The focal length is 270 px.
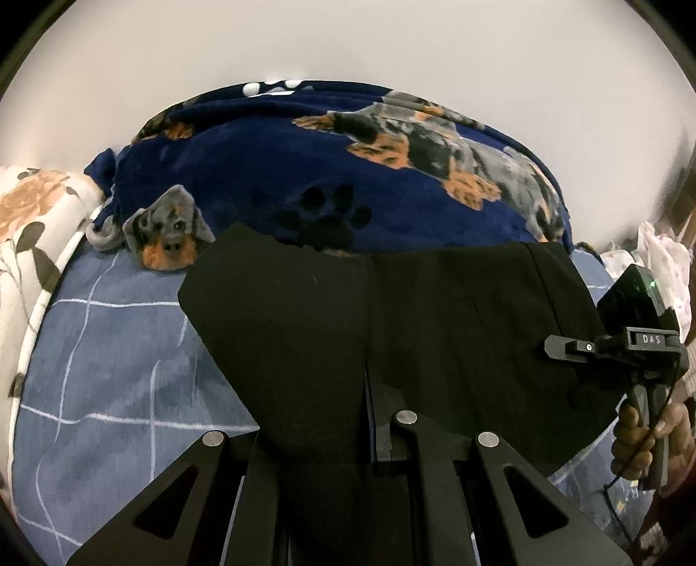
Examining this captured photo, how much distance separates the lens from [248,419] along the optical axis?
15.8cm

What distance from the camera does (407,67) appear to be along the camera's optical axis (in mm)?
268

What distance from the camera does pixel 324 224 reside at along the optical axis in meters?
0.231

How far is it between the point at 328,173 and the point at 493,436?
8.60 inches

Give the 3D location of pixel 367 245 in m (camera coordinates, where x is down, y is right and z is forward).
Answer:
(-0.047, 0.018, 0.251)

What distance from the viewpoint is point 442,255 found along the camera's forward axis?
20.5 centimetres

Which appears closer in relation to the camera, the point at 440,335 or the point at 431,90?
the point at 440,335

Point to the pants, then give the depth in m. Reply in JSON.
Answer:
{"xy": [391, 340], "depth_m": 0.155}

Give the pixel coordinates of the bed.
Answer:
[108, 370]

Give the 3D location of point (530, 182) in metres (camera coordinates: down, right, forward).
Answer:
(-0.155, 0.251, 0.284)

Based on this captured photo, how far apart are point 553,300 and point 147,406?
1.050ft

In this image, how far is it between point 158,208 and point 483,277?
29.1 cm

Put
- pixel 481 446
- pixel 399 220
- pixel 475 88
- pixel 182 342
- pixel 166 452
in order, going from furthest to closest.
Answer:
pixel 475 88 > pixel 399 220 > pixel 182 342 > pixel 166 452 > pixel 481 446

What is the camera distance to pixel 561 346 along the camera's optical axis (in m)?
0.146

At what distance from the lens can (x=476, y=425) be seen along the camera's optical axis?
13.2 centimetres

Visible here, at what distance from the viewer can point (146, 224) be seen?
198mm

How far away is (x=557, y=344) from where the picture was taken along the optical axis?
0.148m

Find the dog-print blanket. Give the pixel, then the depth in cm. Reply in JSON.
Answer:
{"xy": [348, 173], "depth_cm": 21.8}

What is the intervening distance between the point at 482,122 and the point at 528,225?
201 mm

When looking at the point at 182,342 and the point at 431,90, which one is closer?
the point at 182,342
